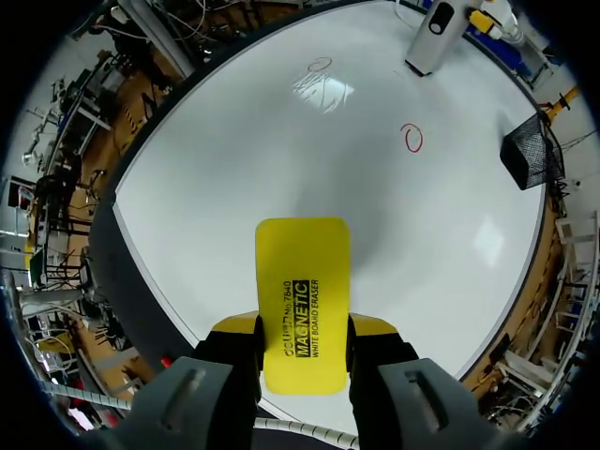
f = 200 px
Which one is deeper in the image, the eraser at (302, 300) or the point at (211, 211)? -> the point at (211, 211)
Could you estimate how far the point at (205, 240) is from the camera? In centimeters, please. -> Somewhere near 19.4 centimeters.
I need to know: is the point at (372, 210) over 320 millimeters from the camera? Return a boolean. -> false
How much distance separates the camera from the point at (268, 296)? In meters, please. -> The depth is 0.090 meters.
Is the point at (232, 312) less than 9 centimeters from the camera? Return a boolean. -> false
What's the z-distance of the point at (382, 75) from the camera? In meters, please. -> About 0.195 meters from the camera.
